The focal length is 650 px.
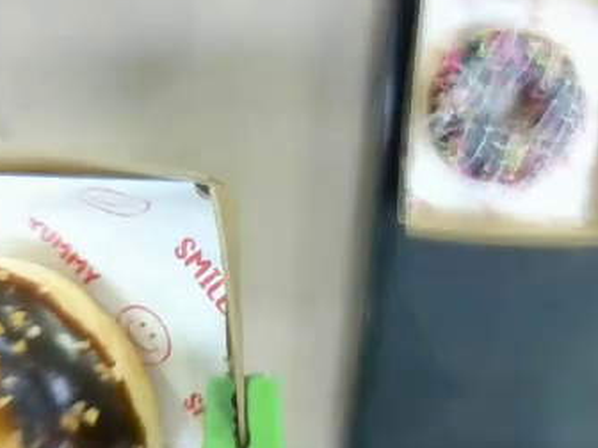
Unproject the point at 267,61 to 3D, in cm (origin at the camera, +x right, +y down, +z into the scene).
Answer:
(-1.6, -9.0, 35.1)

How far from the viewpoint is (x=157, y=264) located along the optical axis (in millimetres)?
143

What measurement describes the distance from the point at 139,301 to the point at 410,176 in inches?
8.71

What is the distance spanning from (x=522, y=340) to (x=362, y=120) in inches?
7.06

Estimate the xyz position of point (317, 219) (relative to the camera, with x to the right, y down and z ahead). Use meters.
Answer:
(0.011, -0.003, 0.378)

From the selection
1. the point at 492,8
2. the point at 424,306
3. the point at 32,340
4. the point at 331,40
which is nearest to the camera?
the point at 32,340

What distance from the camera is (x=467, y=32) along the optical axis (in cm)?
31.4

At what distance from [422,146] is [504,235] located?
7.6 centimetres

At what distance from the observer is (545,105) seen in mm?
322

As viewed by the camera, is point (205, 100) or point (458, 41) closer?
point (458, 41)

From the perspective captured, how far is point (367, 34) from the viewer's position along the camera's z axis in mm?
349

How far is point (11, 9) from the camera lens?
33.5 centimetres

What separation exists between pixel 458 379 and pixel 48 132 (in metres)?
0.301

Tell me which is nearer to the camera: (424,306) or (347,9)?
(347,9)

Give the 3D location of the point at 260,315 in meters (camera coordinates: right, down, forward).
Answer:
(-0.023, 0.056, 0.393)

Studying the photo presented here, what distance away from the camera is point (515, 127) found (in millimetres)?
325

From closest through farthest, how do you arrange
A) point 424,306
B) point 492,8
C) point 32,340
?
point 32,340
point 492,8
point 424,306

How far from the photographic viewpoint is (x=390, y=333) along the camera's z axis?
1.302 ft

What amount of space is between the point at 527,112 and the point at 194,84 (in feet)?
0.596

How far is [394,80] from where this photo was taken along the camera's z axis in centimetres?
33.8

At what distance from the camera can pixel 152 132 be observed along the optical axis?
0.359 m

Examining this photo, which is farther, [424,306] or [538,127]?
[424,306]

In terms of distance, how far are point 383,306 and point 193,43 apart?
192mm
